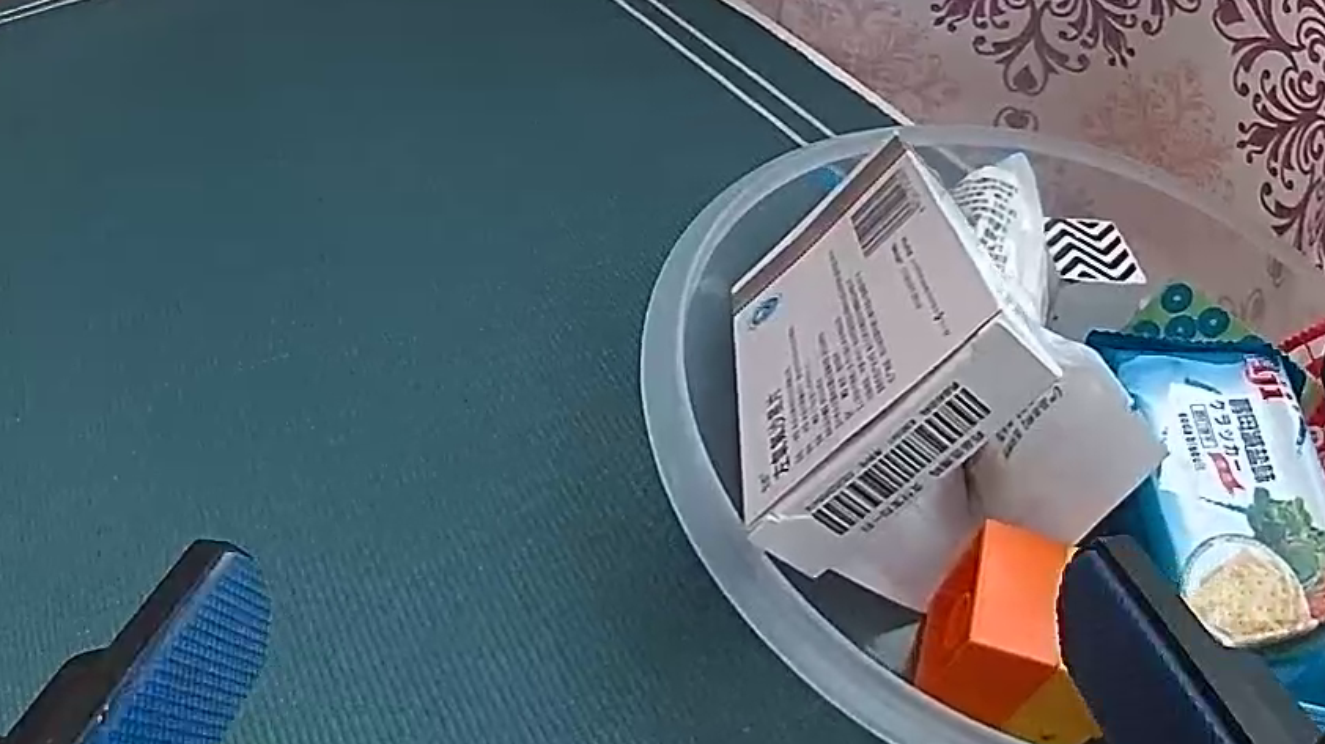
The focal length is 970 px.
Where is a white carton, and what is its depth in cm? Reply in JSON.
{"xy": [885, 349], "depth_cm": 17.6}
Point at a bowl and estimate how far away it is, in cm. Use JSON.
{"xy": [1253, 271], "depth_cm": 27.9}
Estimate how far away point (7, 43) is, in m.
0.377
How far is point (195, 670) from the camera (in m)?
0.088
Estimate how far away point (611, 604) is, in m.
0.204
